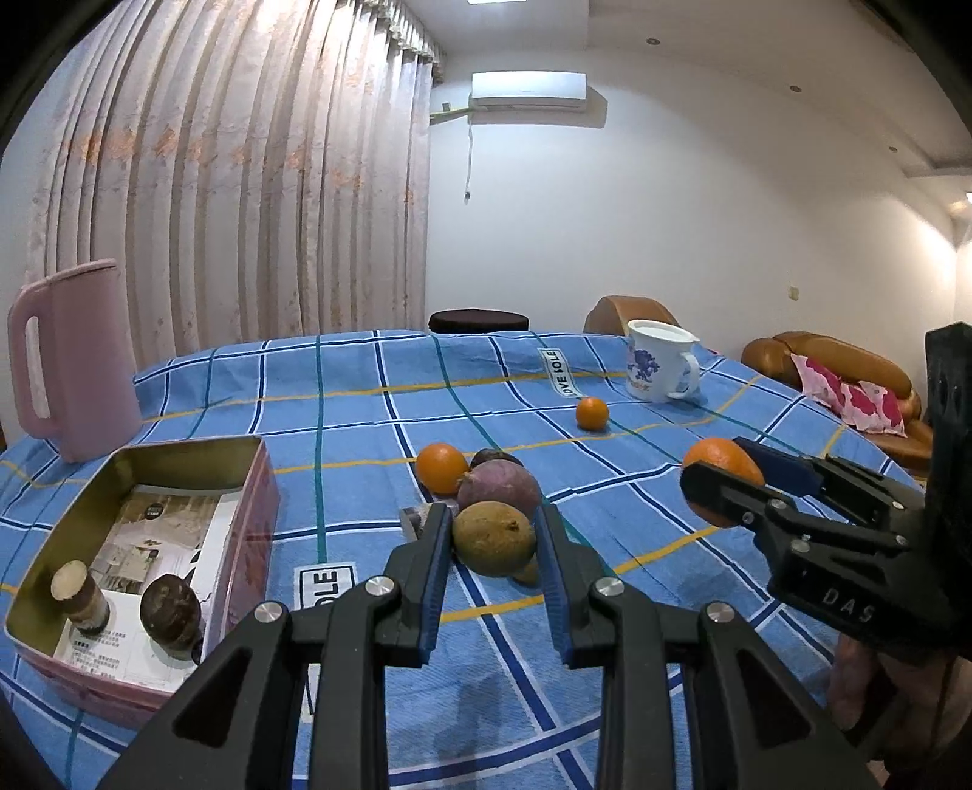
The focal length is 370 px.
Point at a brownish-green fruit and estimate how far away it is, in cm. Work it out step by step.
Pixel: (494, 541)
Edge pixels: (494, 501), (494, 577)
Span in the image = 577 − 501 = 76 px
Physical span ≈ 2.4 cm
Depth = focal length × physical span / span in the image = 370 × 2.4 / 76 = 11.7 cm
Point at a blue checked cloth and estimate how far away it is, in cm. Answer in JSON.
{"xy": [342, 409], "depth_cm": 38.6}
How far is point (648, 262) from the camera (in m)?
2.31
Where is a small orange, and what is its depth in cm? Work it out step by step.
Pixel: (440, 465)
Edge pixels: (429, 489), (452, 446)
Span in the image = √((452 − 429)² + (489 − 446)²) = 49 px
Physical span ≈ 3.5 cm
Depth = focal length × physical span / span in the image = 370 × 3.5 / 49 = 26.4 cm
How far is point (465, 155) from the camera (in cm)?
222.1
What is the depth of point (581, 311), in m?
2.57
